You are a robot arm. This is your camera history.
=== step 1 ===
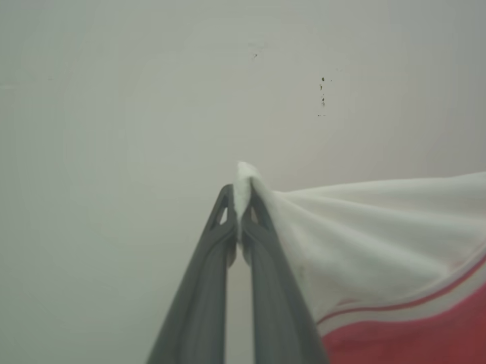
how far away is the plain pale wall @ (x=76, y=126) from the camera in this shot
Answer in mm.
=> 381 mm
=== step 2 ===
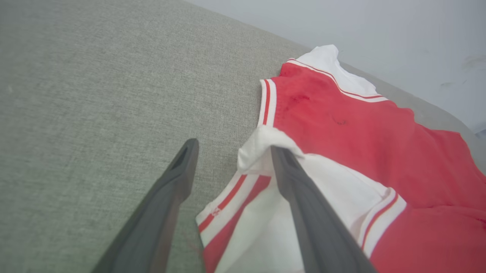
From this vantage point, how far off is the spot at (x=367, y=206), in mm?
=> 138 mm
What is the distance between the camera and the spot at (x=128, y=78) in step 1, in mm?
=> 387 mm
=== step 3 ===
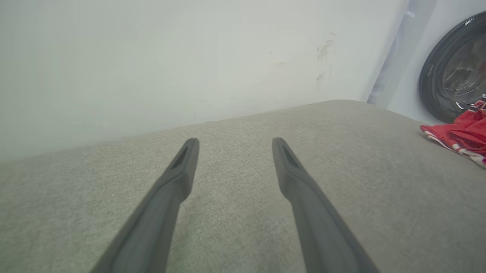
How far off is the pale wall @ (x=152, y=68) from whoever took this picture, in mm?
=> 363 mm
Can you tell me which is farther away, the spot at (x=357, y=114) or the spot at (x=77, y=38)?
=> the spot at (x=357, y=114)
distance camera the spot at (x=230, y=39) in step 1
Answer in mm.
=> 409 mm
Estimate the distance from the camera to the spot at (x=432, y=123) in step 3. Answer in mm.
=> 849 mm
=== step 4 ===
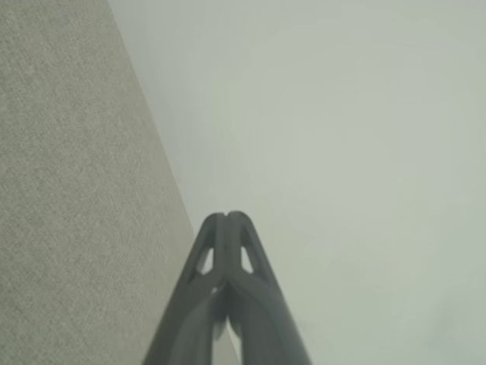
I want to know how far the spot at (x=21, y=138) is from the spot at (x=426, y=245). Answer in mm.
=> 729 mm
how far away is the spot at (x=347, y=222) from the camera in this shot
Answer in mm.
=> 723 mm
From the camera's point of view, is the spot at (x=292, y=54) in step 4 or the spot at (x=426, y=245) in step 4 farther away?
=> the spot at (x=426, y=245) in step 4
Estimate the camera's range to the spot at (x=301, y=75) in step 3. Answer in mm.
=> 604 mm
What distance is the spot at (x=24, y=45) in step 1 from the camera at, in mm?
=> 354 mm
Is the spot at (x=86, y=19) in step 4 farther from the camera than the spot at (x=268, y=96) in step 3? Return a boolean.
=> false
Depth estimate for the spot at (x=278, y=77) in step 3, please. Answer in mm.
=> 558 mm
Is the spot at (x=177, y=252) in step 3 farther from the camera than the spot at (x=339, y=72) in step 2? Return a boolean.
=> false
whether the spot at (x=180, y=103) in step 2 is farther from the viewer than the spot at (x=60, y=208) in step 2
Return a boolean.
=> true
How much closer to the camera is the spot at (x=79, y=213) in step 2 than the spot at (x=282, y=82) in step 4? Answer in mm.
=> 492 mm
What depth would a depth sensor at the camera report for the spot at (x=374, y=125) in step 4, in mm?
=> 614 mm
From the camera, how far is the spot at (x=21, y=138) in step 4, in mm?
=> 206 mm
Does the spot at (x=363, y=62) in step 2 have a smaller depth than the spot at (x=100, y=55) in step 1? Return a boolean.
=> false
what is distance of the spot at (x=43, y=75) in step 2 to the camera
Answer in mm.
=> 129 mm
